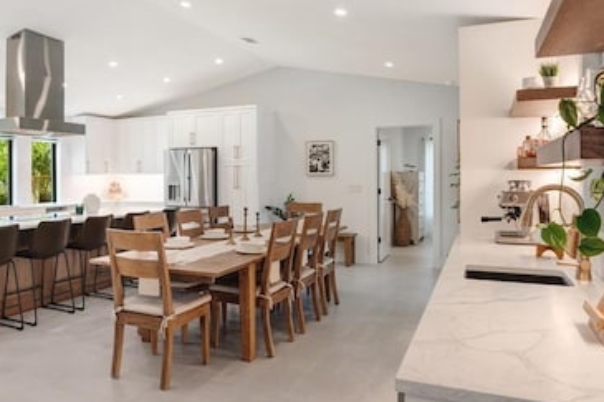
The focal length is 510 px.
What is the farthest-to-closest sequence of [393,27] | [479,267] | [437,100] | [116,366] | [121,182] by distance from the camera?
1. [121,182]
2. [437,100]
3. [393,27]
4. [116,366]
5. [479,267]

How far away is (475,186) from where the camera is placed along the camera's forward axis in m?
3.83

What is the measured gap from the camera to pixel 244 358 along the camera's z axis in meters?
3.66

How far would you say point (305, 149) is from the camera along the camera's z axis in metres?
8.20

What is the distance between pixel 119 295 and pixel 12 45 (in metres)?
3.37

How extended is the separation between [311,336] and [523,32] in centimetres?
279

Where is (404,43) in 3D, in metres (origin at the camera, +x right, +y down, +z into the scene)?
(0.97, -1.53, 5.01)

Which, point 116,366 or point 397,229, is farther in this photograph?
point 397,229

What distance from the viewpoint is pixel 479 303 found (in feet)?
5.78

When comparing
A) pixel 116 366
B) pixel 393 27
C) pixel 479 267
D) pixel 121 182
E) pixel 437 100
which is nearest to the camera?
pixel 479 267

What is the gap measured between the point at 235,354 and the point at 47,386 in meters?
1.31

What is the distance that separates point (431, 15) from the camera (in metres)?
3.92

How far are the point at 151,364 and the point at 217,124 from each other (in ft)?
16.2

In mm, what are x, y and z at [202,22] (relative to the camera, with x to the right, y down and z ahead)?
(-1088, -1945, 5337)

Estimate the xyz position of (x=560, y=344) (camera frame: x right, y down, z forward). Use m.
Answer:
(0.62, 0.35, 1.36)

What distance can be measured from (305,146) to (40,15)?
14.8 ft

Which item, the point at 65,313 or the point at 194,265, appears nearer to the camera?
the point at 194,265

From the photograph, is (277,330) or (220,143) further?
(220,143)

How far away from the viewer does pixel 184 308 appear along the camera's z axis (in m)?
3.24

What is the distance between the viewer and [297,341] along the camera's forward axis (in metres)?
4.12

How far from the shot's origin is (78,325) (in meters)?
4.37

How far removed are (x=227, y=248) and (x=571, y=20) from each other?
302cm

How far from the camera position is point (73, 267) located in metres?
5.36
